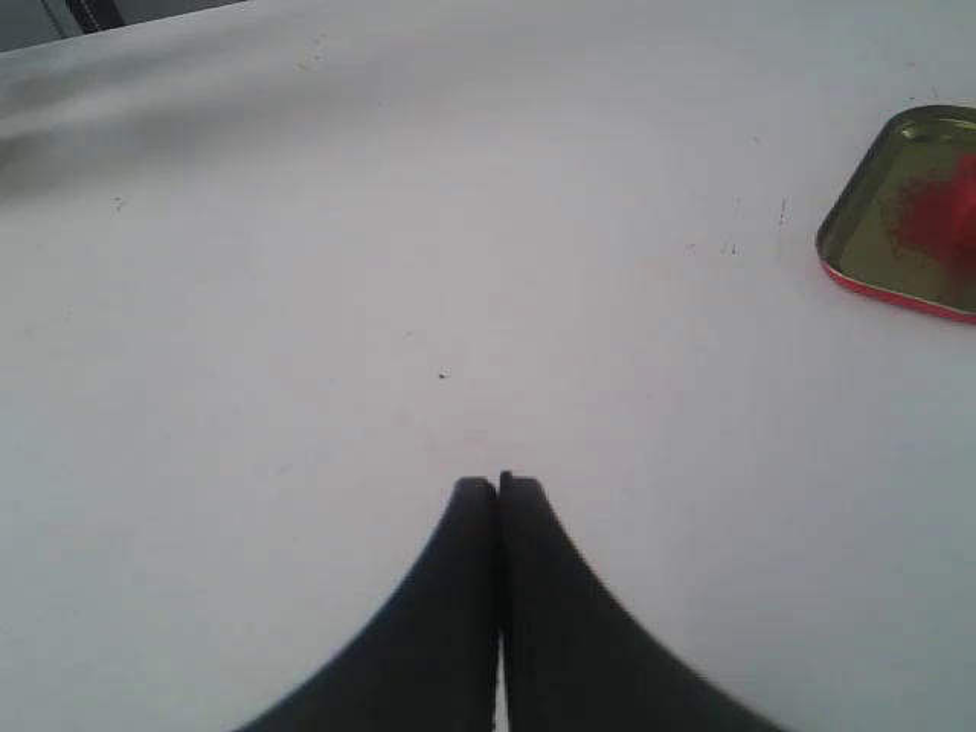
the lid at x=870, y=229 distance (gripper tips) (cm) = 27.8
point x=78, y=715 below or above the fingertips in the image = below
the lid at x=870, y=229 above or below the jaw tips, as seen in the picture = above
